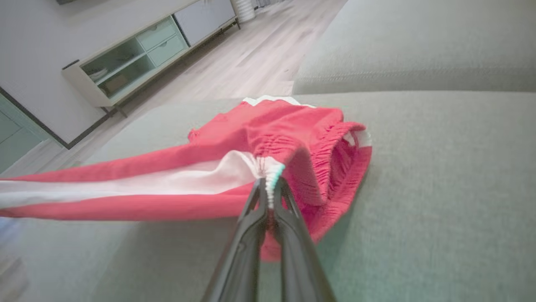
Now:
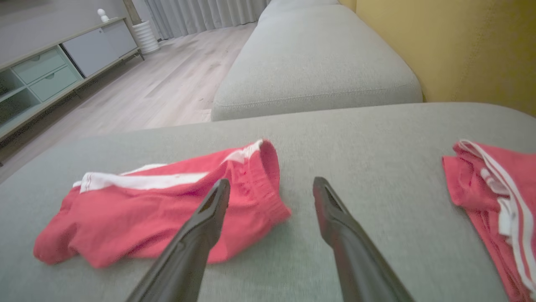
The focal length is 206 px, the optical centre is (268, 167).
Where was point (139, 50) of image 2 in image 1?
[236, 19]
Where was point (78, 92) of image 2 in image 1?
[184, 59]
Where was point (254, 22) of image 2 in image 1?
out of view
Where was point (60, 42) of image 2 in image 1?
[172, 13]
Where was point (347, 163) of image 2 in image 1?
[463, 172]
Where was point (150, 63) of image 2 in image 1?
[245, 32]
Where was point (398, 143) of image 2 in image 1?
out of view
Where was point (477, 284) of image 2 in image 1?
out of view
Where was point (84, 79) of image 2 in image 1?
[189, 47]
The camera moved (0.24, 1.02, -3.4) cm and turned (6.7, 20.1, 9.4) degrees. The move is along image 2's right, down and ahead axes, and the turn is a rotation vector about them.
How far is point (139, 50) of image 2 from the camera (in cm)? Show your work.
Match in image 1: (236, 19)
Lens distortion: small
With the camera's turn undone = (236, 19) rotated by (-6.7, -20.1, -9.4) degrees = (135, 49)
Shift in x = 135 − 139 = -4 px, too small to triangulate
Depth by eye ≈ 252.6 cm
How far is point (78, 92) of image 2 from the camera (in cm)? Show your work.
Match in image 1: (184, 59)
Lens distortion: too large to triangulate
Depth by eye ≈ 213.0 cm
